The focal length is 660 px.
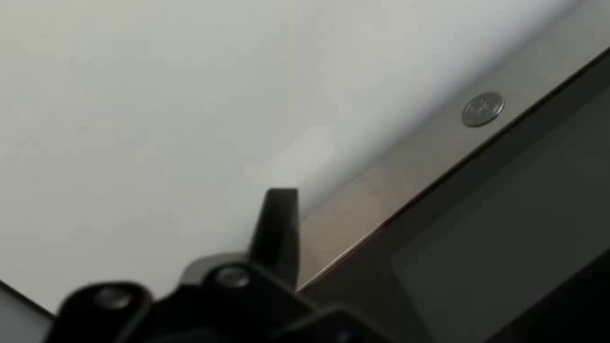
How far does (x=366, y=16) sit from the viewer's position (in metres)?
0.46

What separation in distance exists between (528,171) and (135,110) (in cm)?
25.9

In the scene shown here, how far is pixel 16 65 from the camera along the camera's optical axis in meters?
0.42

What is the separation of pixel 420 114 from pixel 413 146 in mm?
41

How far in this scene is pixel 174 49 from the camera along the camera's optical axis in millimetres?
440

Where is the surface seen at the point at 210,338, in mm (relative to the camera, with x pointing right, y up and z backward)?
(-16, -28, -115)

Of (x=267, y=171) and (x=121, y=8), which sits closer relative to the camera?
(x=121, y=8)

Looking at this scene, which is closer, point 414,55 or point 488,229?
point 488,229

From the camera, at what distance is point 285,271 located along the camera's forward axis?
0.13 m

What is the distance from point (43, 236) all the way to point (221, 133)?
0.14 meters

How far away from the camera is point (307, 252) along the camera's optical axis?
0.47 metres

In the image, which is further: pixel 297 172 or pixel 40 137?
pixel 297 172

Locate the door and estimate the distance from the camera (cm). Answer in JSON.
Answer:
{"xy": [581, 158], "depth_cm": 37.2}

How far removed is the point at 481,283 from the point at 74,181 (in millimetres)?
282

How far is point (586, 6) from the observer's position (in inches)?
18.04

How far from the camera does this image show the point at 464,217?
0.40m

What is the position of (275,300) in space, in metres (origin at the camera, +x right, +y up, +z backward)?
(-0.005, -0.021, -0.110)

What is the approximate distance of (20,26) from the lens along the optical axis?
1.356 feet
